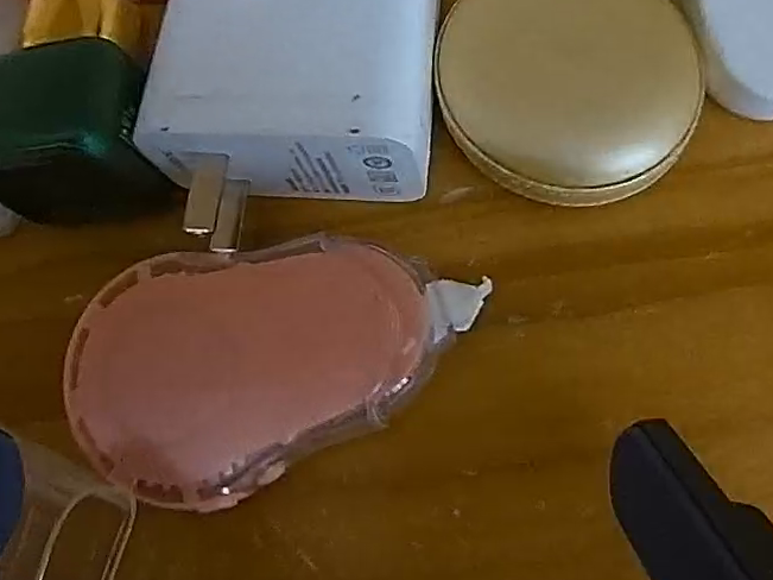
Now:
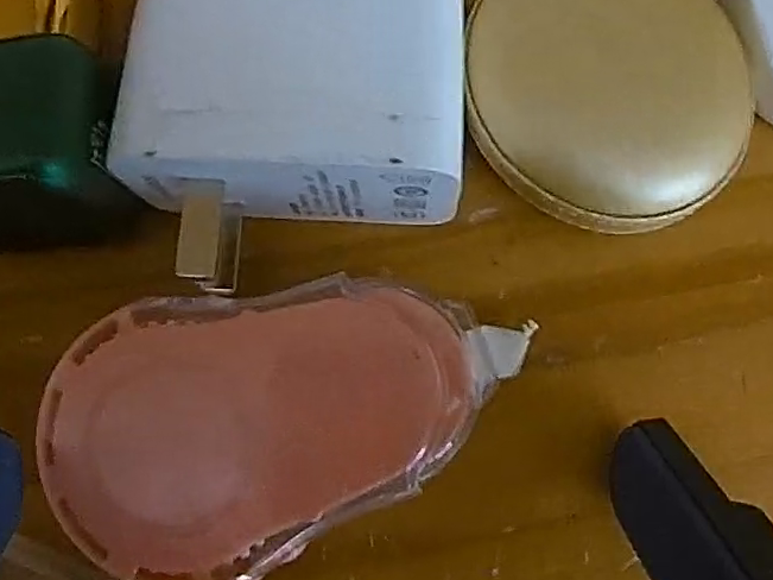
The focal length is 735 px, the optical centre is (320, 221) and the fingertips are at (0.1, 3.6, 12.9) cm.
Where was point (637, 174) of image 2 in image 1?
[586, 151]
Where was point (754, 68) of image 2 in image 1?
[705, 58]
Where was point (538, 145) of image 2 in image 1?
[496, 126]
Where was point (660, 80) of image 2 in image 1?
[612, 69]
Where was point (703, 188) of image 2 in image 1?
[648, 162]
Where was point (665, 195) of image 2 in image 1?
[612, 168]
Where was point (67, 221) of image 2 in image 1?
[108, 198]
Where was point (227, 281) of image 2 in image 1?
[231, 243]
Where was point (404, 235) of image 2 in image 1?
[384, 210]
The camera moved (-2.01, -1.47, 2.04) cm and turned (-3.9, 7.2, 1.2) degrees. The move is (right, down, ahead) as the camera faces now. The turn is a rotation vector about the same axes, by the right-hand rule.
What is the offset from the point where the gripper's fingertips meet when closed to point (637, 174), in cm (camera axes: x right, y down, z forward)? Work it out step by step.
In image 1: (586, 151)
Lens distortion: large, but it mostly cancels out here
With the camera's turn undone = (586, 151) rotated by (3.9, -7.2, -1.2) degrees = (485, 99)
Shift in x = 485 − 637 = -152 px
Pixels from centre = 485 − 320 = 165 px
Depth = (focal length × move right − pixels from centre × move ahead) ÷ shift = (735 × (-2.01) − 165 × 2.04) ÷ (-152) = (-1477.35 − 336.6) ÷ (-152) = -1813.95 ÷ (-152) = 11.9 cm
Right of the camera ≈ 5.5 cm
Down from the camera ≈ -0.8 cm
Offset = (right, down, depth) − fingertips = (5.5, -0.8, 11.9) − (0.1, 3.6, 12.9) = (5.4, -4.4, -1.0) cm
Between the fingers? no
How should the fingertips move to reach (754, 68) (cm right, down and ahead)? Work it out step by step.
In image 1: (705, 58)
Lens distortion: too large to triangulate
Estimated depth ≈ 11.7 cm
Right of the camera ≈ 8.1 cm
Down from the camera ≈ -2.8 cm
Offset = (right, down, depth) − fingertips = (8.1, -2.8, 11.7) − (0.1, 3.6, 12.9) = (8.0, -6.4, -1.2) cm
Between the fingers? no
